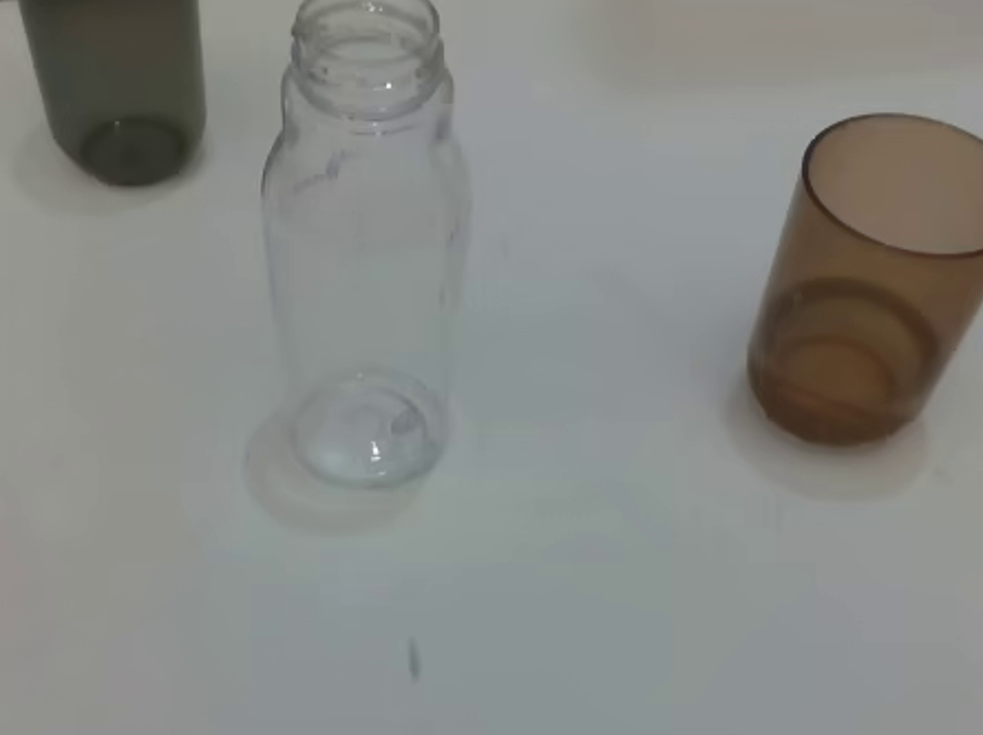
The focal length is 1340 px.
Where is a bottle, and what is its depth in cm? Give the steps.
Pixel: (363, 175)
Edge pixels: (266, 242), (464, 242)
Span in pixels = 464 - 266 = 198 px
Physical span ~ 5.6 cm
Depth = focal length * physical span / span in pixels = 1340 * 5.6 / 198 = 37.9 cm
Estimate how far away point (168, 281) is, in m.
0.50
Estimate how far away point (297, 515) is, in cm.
42.6
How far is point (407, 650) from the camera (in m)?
0.39
